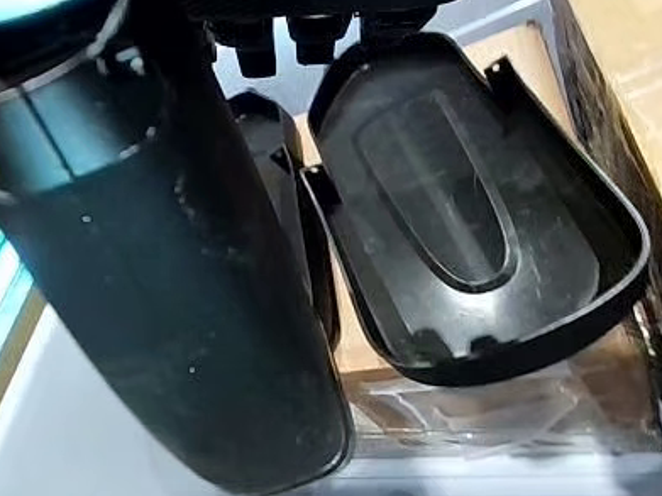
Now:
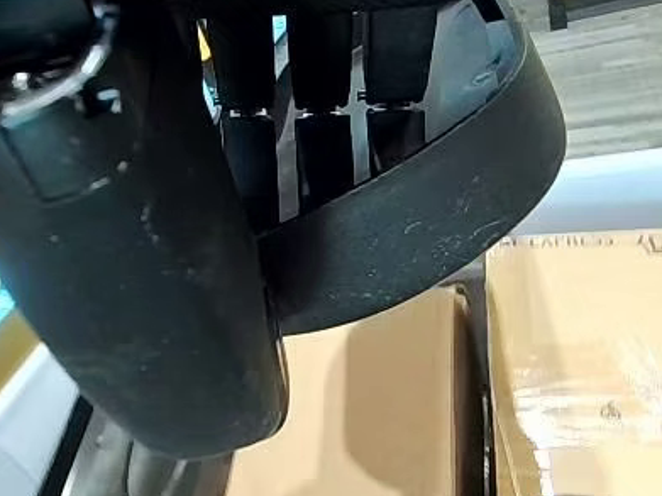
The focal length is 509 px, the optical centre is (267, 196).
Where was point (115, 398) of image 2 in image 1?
on the gripper
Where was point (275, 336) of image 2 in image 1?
on the gripper
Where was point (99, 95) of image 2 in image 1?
on the gripper
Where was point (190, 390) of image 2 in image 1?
on the gripper
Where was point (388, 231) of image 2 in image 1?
moved
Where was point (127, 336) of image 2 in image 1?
on the gripper
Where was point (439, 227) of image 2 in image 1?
moved
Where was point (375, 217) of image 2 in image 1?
moved
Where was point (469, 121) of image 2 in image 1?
moved
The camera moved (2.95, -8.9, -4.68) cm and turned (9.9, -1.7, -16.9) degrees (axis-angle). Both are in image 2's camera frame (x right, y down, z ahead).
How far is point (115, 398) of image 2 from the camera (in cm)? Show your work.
Same point in image 1: it moves with the camera, so can't triangulate
Depth ≈ 7.6 cm
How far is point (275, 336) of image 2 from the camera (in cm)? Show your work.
Same point in image 1: it moves with the camera, so can't triangulate
Depth ≈ 8.3 cm
